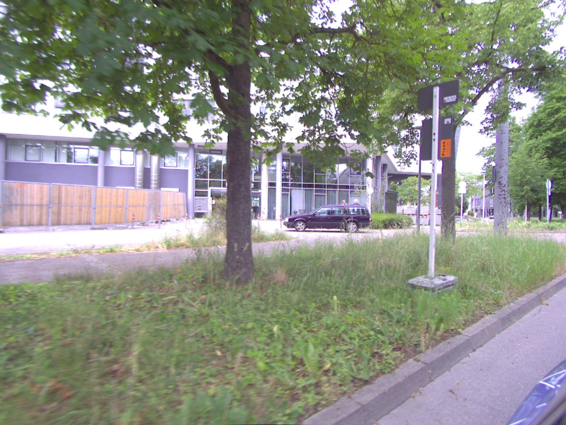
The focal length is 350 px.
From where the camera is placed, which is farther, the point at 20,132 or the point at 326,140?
the point at 20,132

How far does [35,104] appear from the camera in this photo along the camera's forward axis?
4041 millimetres

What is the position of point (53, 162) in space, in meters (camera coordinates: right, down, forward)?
(-19.52, -4.07, 29.09)

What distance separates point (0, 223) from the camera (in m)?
14.8

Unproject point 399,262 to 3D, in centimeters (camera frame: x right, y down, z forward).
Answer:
(208, 87, 638)

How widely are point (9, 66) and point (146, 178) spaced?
3050 centimetres

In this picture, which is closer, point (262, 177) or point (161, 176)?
point (161, 176)

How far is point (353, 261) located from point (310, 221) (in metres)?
12.2

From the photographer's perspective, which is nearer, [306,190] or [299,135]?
[299,135]

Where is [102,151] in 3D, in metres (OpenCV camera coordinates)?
(-1.36, -0.44, 2.58)

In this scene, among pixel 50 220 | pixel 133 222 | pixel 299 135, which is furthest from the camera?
pixel 133 222

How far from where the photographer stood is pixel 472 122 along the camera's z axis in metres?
7.73

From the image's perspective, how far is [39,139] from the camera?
93.8ft

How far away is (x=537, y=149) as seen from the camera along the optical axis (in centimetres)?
2546

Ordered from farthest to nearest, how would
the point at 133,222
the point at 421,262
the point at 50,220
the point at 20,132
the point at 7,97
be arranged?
the point at 20,132, the point at 133,222, the point at 50,220, the point at 421,262, the point at 7,97

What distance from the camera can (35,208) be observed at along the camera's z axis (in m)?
15.9

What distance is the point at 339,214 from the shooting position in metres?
20.3

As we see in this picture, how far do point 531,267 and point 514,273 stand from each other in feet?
1.07

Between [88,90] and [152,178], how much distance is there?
2924 centimetres

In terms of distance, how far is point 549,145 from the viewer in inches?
1044

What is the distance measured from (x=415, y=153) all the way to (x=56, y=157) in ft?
132

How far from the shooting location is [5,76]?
6.97 feet

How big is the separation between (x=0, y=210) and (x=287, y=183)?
23.0m
